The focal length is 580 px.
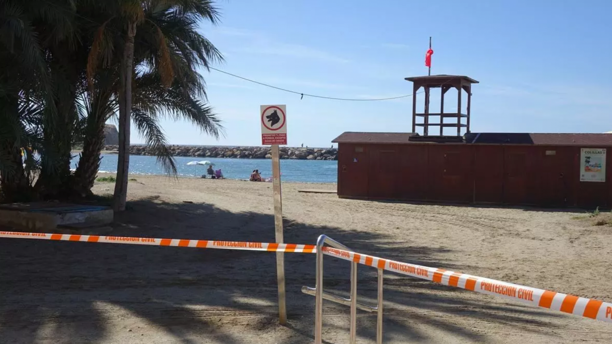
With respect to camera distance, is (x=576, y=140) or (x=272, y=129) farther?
(x=576, y=140)

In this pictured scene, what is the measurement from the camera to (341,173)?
74.2ft

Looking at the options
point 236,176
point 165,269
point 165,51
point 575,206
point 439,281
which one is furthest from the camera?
point 236,176

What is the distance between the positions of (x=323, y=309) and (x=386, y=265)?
2538 millimetres

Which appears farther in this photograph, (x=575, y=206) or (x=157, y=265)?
(x=575, y=206)

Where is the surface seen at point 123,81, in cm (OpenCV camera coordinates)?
(-439, -219, 1406)

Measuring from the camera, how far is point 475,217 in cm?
1716

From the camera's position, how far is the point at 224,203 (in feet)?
60.4

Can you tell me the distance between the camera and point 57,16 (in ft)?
37.6

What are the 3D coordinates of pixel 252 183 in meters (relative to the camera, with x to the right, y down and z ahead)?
(-2.83, 0.62, 31.09)

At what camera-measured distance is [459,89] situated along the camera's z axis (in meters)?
20.6

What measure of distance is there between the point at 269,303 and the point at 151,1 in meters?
8.93

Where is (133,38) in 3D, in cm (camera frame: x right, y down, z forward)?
(-419, -324, 1414)

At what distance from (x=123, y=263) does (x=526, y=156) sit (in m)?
15.1

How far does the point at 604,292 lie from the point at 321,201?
1368 cm

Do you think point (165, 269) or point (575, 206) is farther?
point (575, 206)

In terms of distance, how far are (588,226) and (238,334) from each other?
12.0 m

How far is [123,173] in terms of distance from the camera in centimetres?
1462

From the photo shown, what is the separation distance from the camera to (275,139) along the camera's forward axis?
6.20 metres

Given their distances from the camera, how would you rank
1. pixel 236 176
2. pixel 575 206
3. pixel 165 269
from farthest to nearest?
pixel 236 176 → pixel 575 206 → pixel 165 269

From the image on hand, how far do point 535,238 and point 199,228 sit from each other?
7664 mm

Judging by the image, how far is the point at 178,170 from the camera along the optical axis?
7888 cm

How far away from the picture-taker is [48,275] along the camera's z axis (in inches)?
331
